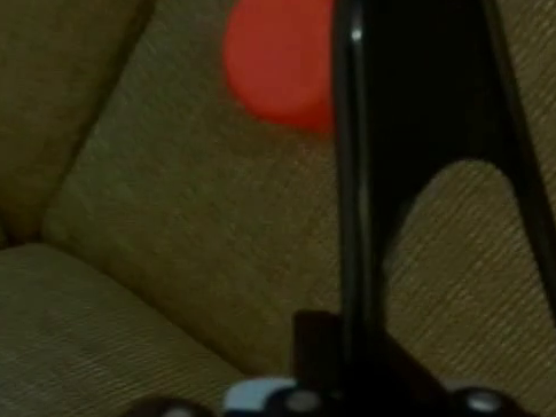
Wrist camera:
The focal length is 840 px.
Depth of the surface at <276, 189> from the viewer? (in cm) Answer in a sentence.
The distance from the camera to the surface at <276, 189> is 44.3 cm.
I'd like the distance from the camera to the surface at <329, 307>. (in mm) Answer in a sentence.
Along the camera's viewing axis, the surface at <329, 307> is 436 mm out.
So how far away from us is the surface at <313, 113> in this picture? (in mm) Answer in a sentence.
The surface at <313, 113> appears at a camera distance of 343 mm.
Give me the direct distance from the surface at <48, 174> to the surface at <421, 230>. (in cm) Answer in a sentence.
The surface at <421, 230> lies at a distance from the surface at <48, 174> of about 24.7 cm.
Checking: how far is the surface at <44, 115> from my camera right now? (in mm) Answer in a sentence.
Along the camera's viewing axis, the surface at <44, 115> is 516 mm out.
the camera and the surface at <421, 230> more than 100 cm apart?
no
